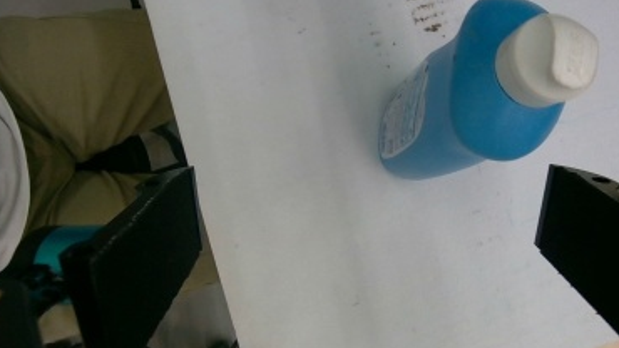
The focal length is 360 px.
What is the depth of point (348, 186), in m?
0.303
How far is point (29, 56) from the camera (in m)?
0.396
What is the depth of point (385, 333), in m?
0.293
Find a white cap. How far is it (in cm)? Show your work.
Position in the image: (547, 52)
Endpoints: (517, 30), (579, 93)
Apparent span = √((579 − 517)² + (93 − 30)²) = 88 px
Physical span ≈ 3.1 cm
Distance from the camera = focal length × physical span / apparent span = 360 × 3.1 / 88 = 12.7 cm
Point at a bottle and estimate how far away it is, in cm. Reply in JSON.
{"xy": [474, 111], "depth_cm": 15.0}
